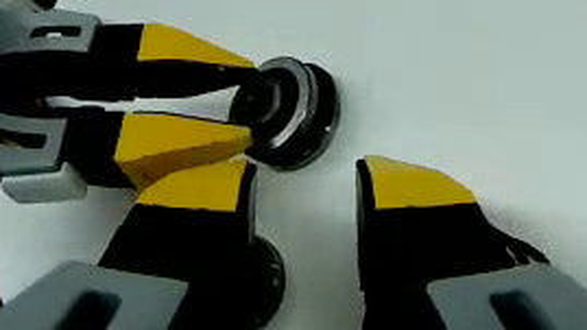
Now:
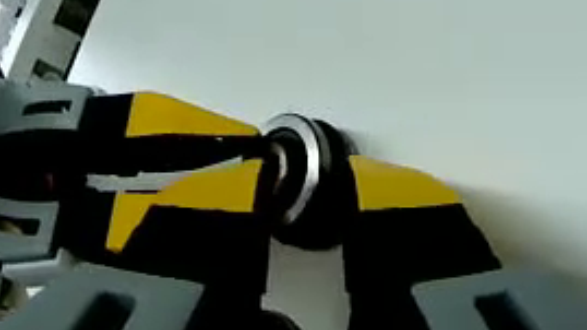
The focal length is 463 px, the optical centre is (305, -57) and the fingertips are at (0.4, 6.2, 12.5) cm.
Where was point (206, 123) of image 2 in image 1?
[210, 54]
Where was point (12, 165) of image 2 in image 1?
[16, 83]
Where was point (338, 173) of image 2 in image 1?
[325, 110]
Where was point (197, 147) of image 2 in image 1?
[202, 74]
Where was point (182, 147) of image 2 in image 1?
[188, 73]
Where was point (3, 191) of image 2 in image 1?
[7, 108]
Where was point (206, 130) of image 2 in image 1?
[210, 59]
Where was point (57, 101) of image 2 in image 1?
[66, 26]
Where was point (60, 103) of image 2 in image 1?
[68, 28]
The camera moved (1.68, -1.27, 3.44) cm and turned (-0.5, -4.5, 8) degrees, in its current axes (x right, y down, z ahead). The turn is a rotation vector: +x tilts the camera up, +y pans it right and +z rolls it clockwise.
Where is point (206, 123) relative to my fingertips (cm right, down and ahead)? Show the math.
In image 1: (210, 54)
Lens distortion: too large to triangulate
Depth by eye ≈ 14.2 cm
Right of the camera ≈ -3.3 cm
Down from the camera ≈ 5.9 cm
Offset = (right, down, depth) - fingertips = (-3.3, 5.9, 14.2) - (0.4, 6.2, 12.5) = (-3.7, -0.3, 1.7) cm
Would closing now pinch that exact spot? no
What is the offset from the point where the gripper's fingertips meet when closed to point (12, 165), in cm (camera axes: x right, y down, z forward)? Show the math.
In image 1: (16, 83)
Lens distortion: too large to triangulate
Depth by eye ≈ 14.4 cm
Right of the camera ≈ -11.9 cm
Down from the camera ≈ 9.0 cm
Offset = (right, down, depth) - fingertips = (-11.9, 9.0, 14.4) - (0.4, 6.2, 12.5) = (-12.3, 2.8, 1.9) cm
Would closing now pinch that exact spot? no
